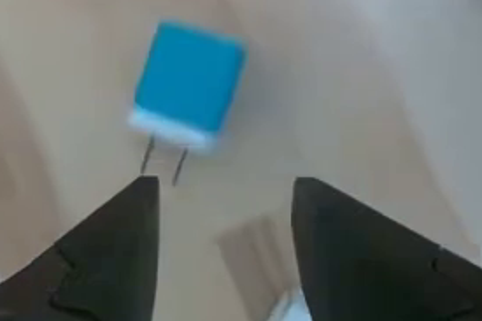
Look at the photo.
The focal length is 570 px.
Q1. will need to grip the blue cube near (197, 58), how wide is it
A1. Probably around 3.1 centimeters.

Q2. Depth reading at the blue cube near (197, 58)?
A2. About 19.0 centimeters.

